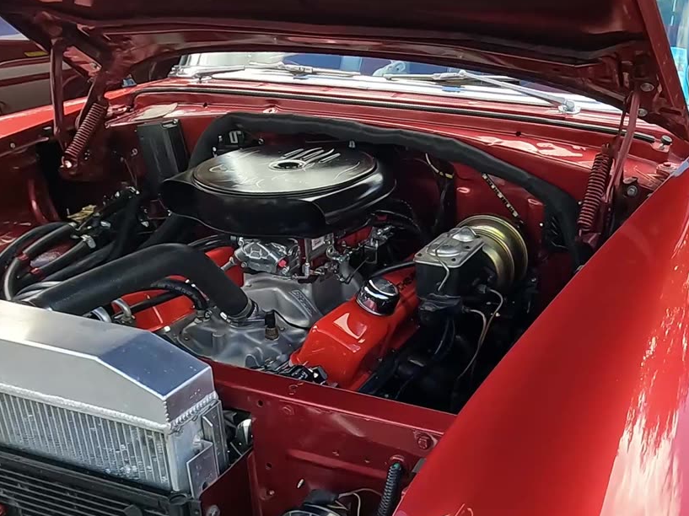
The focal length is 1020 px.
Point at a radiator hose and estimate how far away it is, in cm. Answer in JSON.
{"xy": [144, 277], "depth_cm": 171.4}
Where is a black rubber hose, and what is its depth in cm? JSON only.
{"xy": [411, 142], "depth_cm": 208.3}
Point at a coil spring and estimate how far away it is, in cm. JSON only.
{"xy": [594, 193], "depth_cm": 188.1}
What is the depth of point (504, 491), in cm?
116.8
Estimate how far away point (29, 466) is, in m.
1.459
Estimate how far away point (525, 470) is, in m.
1.182
